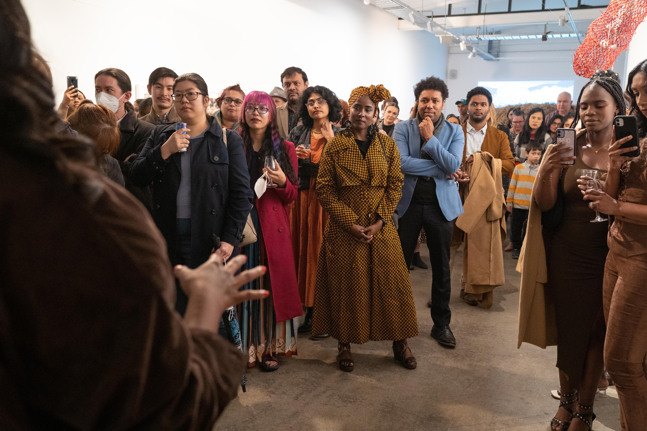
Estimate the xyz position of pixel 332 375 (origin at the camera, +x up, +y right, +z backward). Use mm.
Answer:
(-967, 57, -2943)

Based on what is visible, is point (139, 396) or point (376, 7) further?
point (376, 7)

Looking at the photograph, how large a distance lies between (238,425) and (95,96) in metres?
2.28

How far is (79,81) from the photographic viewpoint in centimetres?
512

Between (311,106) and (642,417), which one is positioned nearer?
(642,417)

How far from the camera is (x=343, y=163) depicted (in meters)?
2.93

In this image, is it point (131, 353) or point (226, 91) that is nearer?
point (131, 353)

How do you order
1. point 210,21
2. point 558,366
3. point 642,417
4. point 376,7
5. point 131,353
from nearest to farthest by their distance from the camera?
1. point 131,353
2. point 642,417
3. point 558,366
4. point 210,21
5. point 376,7

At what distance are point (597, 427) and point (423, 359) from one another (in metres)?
1.05

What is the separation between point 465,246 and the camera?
4.27 m

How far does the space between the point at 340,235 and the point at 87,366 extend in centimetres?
238

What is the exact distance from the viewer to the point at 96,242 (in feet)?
2.00

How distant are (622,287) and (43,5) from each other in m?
5.23

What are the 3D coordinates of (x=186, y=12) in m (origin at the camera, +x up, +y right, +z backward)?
(2.68, -1.80, -6.45)

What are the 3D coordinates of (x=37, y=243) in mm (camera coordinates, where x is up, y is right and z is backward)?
(-34, -347, -592)

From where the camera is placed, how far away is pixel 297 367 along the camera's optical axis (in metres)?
3.05

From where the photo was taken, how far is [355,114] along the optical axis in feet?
9.77

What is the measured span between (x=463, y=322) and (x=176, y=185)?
2.57 m

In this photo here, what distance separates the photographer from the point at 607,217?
2.18m

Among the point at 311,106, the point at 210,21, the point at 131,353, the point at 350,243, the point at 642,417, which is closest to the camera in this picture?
the point at 131,353

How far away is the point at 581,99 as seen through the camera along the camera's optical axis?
2.24 meters

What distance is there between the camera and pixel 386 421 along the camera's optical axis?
8.00 feet

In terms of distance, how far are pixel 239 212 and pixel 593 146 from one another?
171 cm
